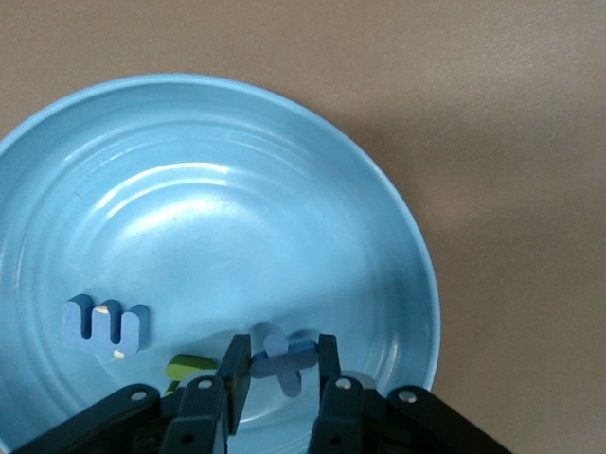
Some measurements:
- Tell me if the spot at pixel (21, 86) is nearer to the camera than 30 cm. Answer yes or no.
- Yes.
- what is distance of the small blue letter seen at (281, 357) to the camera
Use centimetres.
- Estimated at 14.8 cm.
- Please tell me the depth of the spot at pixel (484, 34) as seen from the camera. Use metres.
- Around 0.147 m.
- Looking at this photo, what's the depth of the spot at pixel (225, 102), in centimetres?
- It's about 13.5 cm away.
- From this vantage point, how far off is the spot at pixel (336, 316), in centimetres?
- Roughly 16.7 cm from the viewpoint.
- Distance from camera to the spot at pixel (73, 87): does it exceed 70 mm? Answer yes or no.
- Yes.
